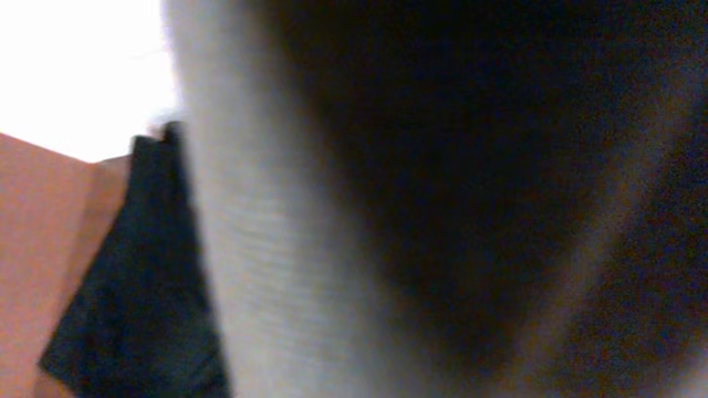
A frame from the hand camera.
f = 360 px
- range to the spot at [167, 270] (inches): 13.0
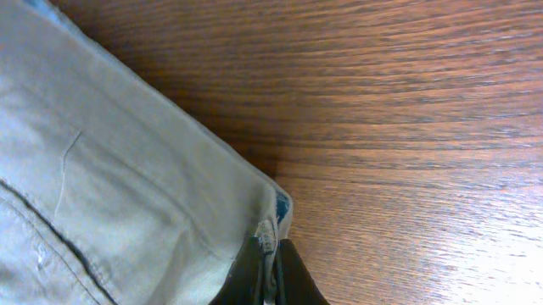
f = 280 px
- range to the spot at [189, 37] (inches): 4.9
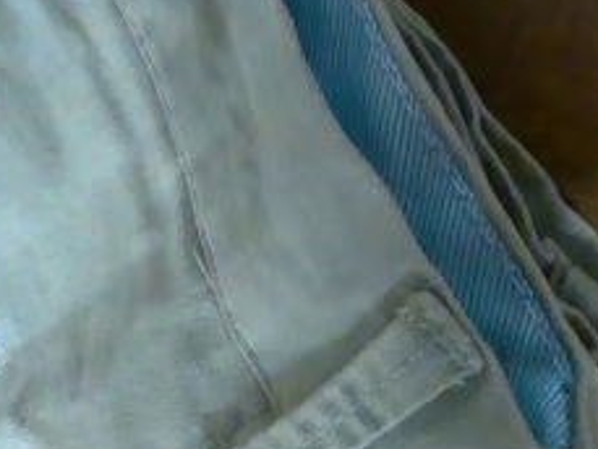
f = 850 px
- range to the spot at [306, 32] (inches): 4.3
